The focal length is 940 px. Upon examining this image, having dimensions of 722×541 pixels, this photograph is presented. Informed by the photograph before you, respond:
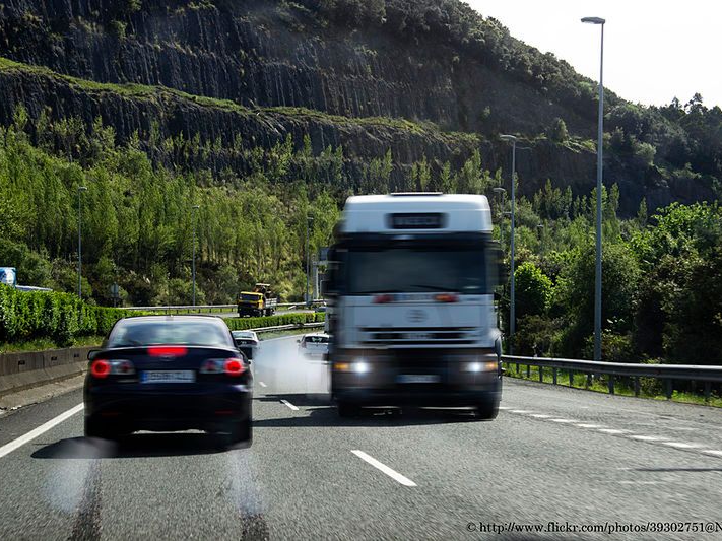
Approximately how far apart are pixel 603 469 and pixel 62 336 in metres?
27.3

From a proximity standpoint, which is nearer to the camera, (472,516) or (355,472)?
(472,516)

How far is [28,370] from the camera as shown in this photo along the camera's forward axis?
20423mm

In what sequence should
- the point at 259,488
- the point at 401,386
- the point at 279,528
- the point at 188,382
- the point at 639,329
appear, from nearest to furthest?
the point at 279,528, the point at 259,488, the point at 188,382, the point at 401,386, the point at 639,329

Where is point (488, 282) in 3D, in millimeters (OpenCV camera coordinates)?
(1892, 180, 13879)

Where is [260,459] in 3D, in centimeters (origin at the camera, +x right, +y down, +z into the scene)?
(-108, 204, 1008)

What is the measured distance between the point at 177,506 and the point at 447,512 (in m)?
2.10

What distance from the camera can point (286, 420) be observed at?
14685 mm

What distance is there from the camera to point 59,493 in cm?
786

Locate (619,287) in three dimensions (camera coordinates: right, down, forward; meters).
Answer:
(18.87, 1.26, 68.53)

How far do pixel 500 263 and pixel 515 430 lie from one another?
8.11 feet

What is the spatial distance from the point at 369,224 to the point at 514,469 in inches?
221

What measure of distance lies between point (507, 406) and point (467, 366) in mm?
4684

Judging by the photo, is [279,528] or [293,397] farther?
[293,397]

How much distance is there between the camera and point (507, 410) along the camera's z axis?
1689cm

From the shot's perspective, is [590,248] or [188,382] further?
[590,248]

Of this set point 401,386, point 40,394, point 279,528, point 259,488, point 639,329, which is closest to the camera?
point 279,528

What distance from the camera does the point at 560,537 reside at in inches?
245

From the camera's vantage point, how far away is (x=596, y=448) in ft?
36.7

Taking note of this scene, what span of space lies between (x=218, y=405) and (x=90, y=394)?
1.42m

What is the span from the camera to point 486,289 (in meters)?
13.8

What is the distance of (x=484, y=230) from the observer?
46.4ft

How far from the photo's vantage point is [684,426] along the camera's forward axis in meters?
13.9
